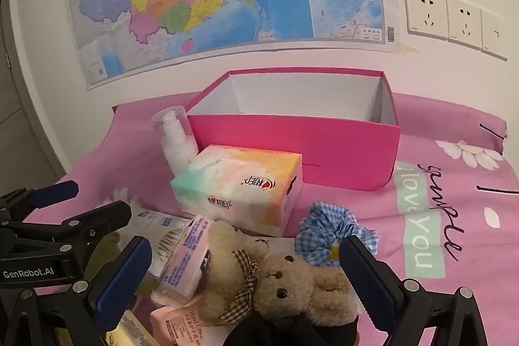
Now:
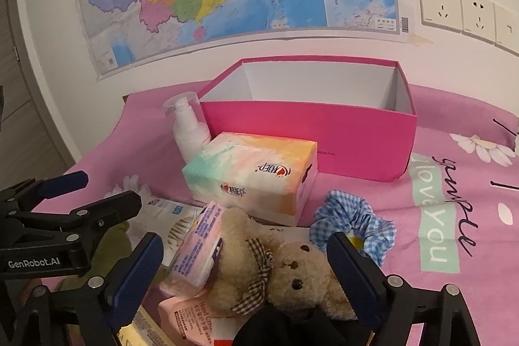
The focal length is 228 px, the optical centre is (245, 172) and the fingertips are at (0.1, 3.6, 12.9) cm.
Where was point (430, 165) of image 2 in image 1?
[414, 173]
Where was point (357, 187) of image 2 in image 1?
[342, 197]
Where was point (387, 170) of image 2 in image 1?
[371, 180]
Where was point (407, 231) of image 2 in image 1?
[391, 239]
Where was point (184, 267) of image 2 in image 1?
[174, 278]
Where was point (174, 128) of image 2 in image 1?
[162, 142]
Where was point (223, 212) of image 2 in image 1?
[210, 225]
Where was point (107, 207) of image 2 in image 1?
[97, 217]
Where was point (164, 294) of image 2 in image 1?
[155, 304]
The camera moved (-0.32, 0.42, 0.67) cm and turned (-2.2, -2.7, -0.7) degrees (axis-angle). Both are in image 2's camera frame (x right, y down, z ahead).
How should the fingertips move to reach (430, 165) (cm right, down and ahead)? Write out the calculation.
Match in image 1: (414, 173)
Lens distortion: too large to triangulate
Depth by eye ≈ 22.2 cm
Right of the camera ≈ 23.6 cm
Down from the camera ≈ -0.8 cm
Offset = (right, down, depth) - fingertips = (23.6, -0.8, 22.2) - (0.1, 3.6, 12.9) = (23.5, -4.4, 9.3) cm
Between the fingers? no
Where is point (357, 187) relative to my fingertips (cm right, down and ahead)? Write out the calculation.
Match in image 1: (342, 197)
Lens distortion: small
Without the rotation = (342, 197) rotated by (2.2, 2.7, 0.7) degrees = (354, 190)
Shift in x = 354 - 357 = -3 px, too small to triangulate
Depth by eye ≈ 24.0 cm
Right of the camera ≈ 12.9 cm
Down from the camera ≈ 1.7 cm
Offset = (right, down, depth) - fingertips = (12.9, 1.7, 24.0) - (0.1, 3.6, 12.9) = (12.8, -1.9, 11.1) cm
Between the fingers? no
